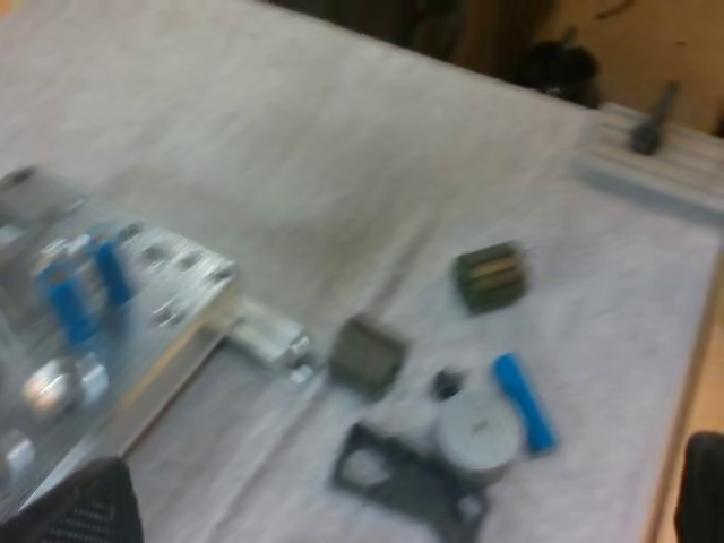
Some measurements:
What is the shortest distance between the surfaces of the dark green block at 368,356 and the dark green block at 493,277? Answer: 6 cm
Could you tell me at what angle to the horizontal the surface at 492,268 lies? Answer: 9 deg
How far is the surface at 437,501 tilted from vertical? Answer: 82 deg
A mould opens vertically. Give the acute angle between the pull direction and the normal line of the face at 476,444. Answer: 4 deg
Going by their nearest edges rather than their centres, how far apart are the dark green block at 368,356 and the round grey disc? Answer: 3 cm
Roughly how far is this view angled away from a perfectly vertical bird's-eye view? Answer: 38 deg
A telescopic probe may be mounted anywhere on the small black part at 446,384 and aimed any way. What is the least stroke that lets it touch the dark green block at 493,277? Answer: 5 cm
